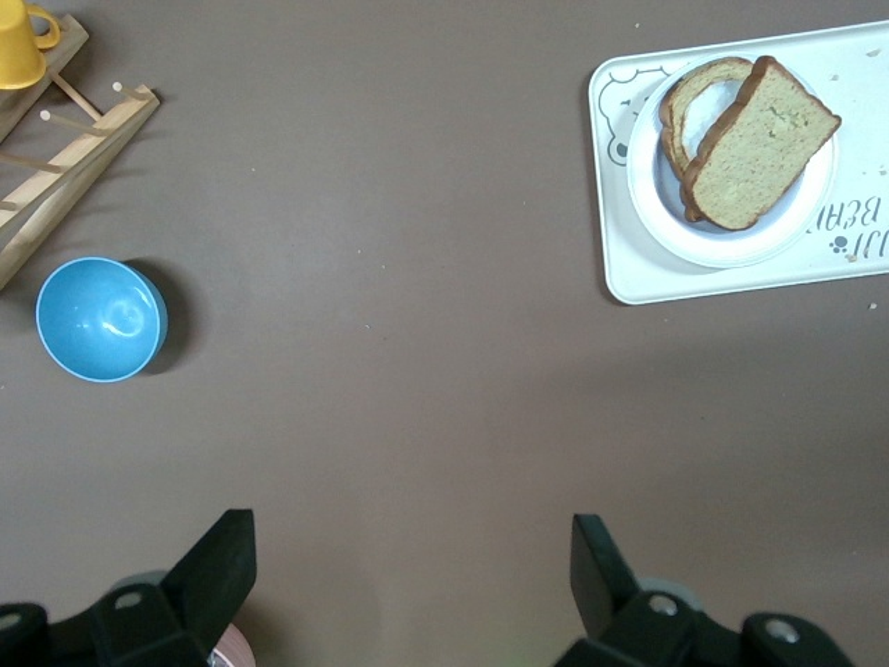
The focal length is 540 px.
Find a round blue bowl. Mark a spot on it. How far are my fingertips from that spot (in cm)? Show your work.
Where the fingertips would meet: pixel (415, 543), depth ≈ 16.4 cm
Round blue bowl: pixel (97, 317), depth ≈ 61.7 cm
Ahead = object depth − fingertip depth = 61.7 − 16.4 = 45.3 cm
Right of the fingertips ≈ -39.5 cm
Down from the fingertips ≈ -8.8 cm
Straight-line distance = √(ahead² + right² + down²) = √(45.3² + (-39.5)² + (-8.8)²) = 60.7 cm
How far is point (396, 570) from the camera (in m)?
0.664
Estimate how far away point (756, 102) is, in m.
0.514
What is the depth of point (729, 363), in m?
0.623
